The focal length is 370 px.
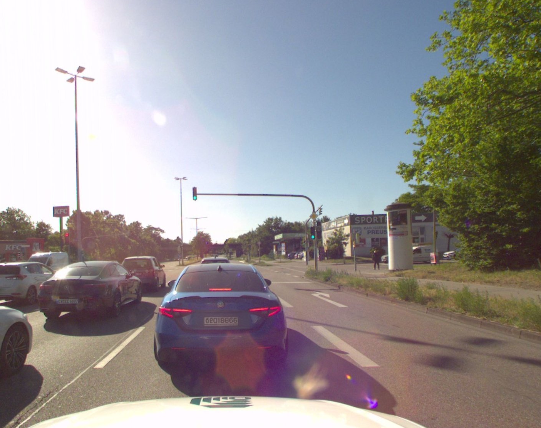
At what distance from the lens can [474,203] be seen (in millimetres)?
16591

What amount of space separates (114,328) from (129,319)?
115 cm

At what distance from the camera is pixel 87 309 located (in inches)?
317

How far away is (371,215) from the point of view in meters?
58.1

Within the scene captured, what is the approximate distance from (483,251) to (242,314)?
1429 cm

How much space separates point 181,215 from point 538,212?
5197cm

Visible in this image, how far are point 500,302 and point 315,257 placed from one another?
54172mm

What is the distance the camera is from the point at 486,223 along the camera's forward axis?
16.3 meters

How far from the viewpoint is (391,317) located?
373 inches

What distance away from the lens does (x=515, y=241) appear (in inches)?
646

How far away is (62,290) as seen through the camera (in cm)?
796

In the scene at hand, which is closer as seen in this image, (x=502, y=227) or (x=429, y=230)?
(x=502, y=227)

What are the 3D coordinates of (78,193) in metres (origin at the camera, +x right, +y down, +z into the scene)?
(-13.45, -1.47, 24.59)

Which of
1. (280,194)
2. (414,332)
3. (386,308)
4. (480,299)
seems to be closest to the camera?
(414,332)

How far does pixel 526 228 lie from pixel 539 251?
8.06 feet

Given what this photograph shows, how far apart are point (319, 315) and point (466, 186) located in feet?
36.8

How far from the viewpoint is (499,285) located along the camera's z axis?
14.0 meters

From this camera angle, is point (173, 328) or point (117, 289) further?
point (117, 289)

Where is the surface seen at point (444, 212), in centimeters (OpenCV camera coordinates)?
(722, 3, 1741)

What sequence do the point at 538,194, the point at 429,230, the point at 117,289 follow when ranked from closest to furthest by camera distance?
the point at 117,289, the point at 538,194, the point at 429,230

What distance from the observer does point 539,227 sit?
15.9m

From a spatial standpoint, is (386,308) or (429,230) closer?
(386,308)

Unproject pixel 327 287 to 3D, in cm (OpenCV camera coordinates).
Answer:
(252, 346, 1806)
